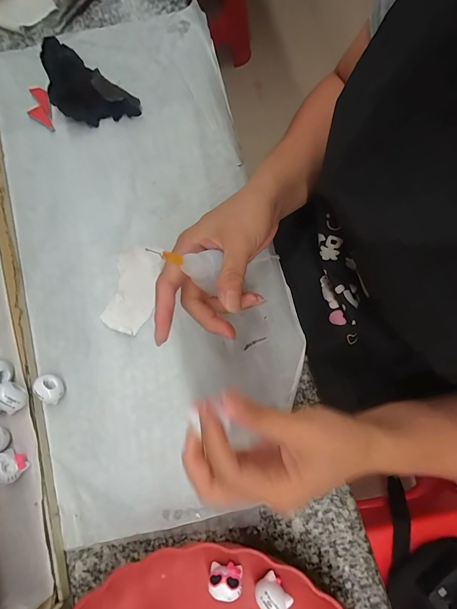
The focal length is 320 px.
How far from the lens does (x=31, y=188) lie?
12.97 inches

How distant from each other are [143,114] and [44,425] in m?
0.318

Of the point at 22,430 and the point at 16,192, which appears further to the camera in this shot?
the point at 16,192

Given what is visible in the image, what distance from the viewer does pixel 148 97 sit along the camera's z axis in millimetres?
349

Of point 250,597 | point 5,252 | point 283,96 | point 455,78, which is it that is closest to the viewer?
point 455,78

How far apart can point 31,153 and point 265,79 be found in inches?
50.26

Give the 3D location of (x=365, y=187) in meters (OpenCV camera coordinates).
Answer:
(0.096, -0.081, 0.226)

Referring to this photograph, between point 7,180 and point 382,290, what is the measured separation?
36.5 cm

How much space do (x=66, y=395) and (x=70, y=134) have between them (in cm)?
26.4

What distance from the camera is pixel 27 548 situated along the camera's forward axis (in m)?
0.252

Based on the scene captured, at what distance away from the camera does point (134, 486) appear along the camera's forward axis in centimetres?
26.9

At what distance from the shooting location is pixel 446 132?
190 mm

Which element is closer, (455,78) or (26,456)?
(455,78)

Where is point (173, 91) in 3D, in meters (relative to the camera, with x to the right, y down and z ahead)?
(-0.059, -0.227, 0.353)

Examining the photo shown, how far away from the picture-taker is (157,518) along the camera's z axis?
0.858 ft

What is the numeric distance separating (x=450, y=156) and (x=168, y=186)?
0.237 metres

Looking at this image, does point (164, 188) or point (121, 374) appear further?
point (164, 188)

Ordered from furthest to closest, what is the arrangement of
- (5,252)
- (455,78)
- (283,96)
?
(283,96)
(5,252)
(455,78)

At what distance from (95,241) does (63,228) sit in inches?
1.34

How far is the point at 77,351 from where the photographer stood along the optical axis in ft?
0.976

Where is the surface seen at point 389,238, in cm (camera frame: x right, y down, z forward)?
(11.0, -4.5, 22.0)

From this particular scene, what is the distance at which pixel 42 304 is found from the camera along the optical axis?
310 millimetres

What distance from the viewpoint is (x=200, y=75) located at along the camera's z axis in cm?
36.1
